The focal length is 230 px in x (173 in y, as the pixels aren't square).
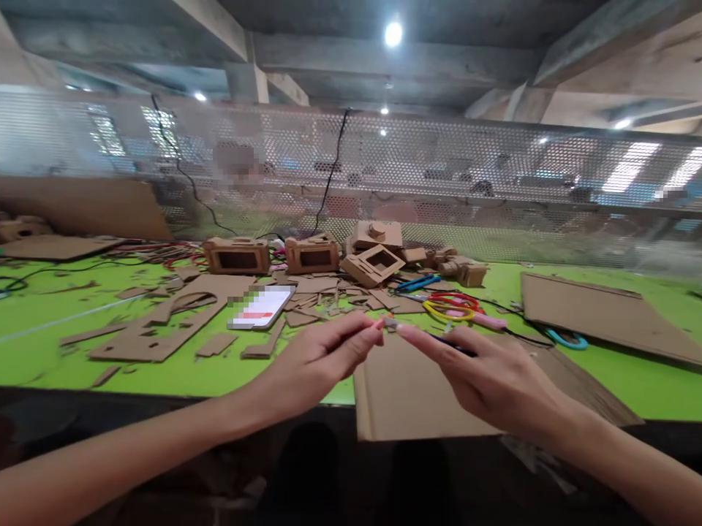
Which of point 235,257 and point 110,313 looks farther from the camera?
point 235,257

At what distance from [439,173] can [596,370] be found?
25.916 ft

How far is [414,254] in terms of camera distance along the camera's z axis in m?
0.680

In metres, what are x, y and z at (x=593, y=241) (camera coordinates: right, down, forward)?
(1.274, -0.149, 1.153)

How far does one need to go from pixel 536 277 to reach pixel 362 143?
776.8 cm

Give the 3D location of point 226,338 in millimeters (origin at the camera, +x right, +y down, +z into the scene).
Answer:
(-208, 169, 405)

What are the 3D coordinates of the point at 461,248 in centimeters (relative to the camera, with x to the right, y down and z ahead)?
(47.7, -8.4, 97.6)

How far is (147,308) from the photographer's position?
0.489 m

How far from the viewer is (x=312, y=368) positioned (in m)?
0.151

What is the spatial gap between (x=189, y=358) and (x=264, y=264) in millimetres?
317

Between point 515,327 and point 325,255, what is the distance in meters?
0.487

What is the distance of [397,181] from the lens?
739.9 centimetres

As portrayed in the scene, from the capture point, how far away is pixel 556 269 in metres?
0.813

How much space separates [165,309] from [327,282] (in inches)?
12.87

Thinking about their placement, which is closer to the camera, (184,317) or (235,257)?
(184,317)

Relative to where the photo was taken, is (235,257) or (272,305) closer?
(272,305)

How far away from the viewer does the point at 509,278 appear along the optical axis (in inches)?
27.90

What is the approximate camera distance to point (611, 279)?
73.2 centimetres

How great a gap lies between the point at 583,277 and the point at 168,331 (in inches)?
45.58

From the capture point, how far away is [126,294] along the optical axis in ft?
1.797

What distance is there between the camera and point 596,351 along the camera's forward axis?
1.299 feet
